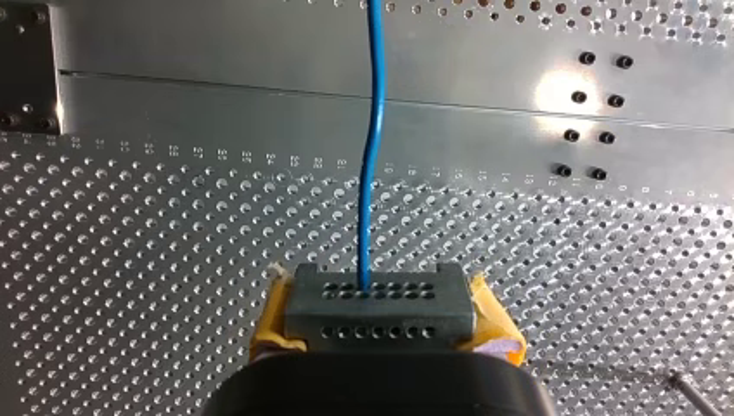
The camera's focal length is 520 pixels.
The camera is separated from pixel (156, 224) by 45.5 centimeters.
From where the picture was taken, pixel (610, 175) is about 44.3 centimeters away.
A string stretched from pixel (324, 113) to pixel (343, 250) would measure 12.1 centimeters.
